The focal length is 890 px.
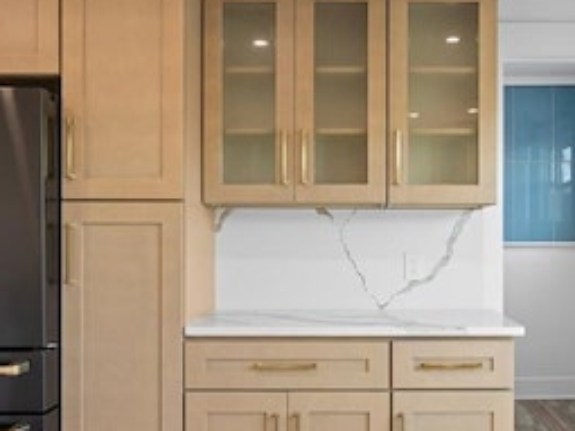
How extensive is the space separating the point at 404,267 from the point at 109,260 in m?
1.30

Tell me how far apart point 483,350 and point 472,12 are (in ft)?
4.54

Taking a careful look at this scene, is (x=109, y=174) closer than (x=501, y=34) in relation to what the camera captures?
Yes

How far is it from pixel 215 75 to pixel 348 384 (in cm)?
135

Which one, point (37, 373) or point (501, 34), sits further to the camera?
point (501, 34)

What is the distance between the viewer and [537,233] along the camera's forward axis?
6.26 metres

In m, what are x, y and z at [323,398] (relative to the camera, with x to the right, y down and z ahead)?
(0.14, 0.68, 3.29)

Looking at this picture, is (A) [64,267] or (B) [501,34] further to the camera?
(B) [501,34]

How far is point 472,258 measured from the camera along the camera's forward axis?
3928mm

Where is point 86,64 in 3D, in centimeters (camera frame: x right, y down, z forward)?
(-72, -55, 340)

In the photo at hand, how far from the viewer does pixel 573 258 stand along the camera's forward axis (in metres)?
6.23

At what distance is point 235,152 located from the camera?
3.70m

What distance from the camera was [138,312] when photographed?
3.36m

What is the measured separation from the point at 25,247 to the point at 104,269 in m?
0.29

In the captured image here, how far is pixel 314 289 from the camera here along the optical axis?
13.0 feet

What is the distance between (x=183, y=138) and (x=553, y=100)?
3.76 metres

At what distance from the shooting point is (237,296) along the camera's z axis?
13.1 ft

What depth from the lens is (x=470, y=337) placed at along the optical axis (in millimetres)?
3250

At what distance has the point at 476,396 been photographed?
10.6 feet

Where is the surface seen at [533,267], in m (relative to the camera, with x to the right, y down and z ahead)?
(1.77, 0.37, 6.25)

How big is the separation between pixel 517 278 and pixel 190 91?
3.54 meters
